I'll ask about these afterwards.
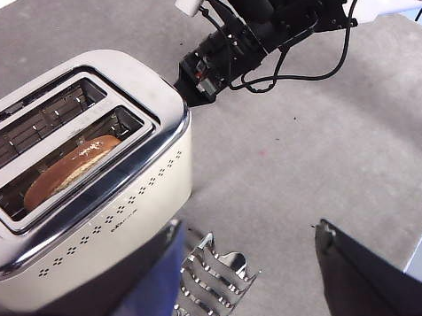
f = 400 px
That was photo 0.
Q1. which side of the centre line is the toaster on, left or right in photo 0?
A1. left

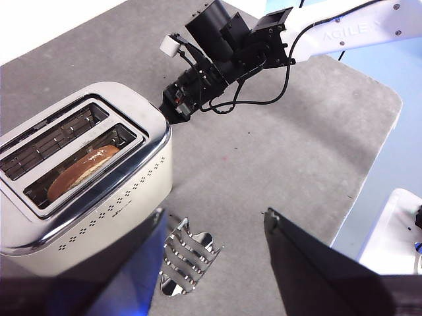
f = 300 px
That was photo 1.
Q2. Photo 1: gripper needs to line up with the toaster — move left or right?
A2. left

